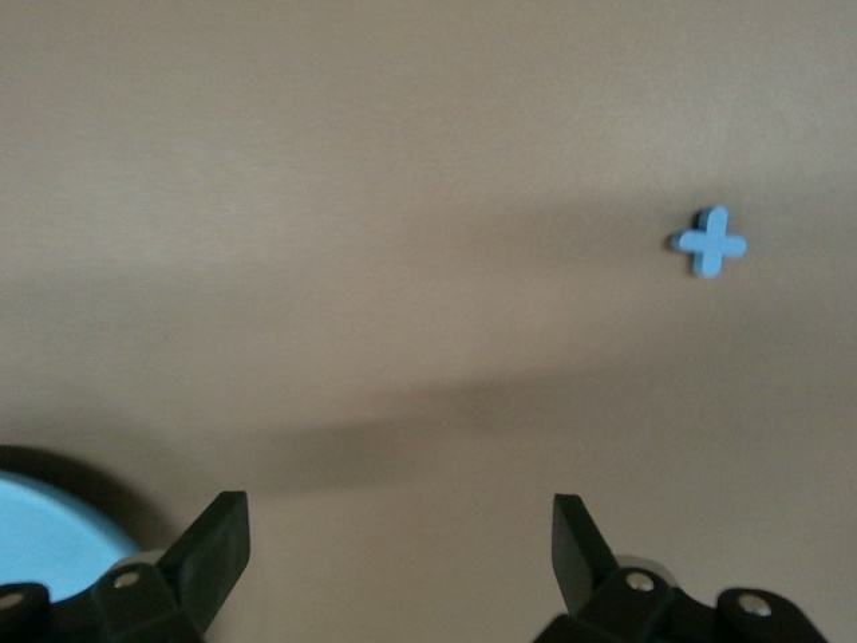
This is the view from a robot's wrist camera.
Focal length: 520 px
Of the two upright gridlines in a rule-of-thirds overlay, which one, left or right, is more distant from the blue round plate @ (58, 543)?
right

On which side should I place a label so it stays clear of the blue round plate @ (58, 543), left or right?
right

